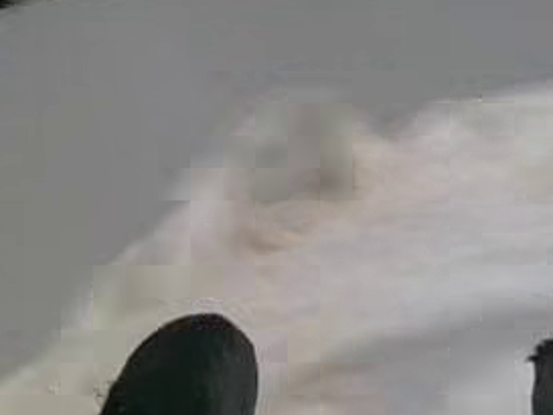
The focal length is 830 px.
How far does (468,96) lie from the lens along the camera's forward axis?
1.117 feet

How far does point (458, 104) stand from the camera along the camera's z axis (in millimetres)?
339

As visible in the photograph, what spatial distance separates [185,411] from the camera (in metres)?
0.074

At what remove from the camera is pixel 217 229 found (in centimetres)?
30.9

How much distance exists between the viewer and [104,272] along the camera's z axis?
0.323 m

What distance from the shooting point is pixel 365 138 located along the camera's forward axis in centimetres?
32.4

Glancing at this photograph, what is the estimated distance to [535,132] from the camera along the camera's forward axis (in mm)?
260

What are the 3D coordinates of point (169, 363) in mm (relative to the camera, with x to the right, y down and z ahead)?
(-11, 16, 84)

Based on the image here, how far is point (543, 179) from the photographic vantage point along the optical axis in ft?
0.800

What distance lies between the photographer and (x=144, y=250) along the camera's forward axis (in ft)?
1.045
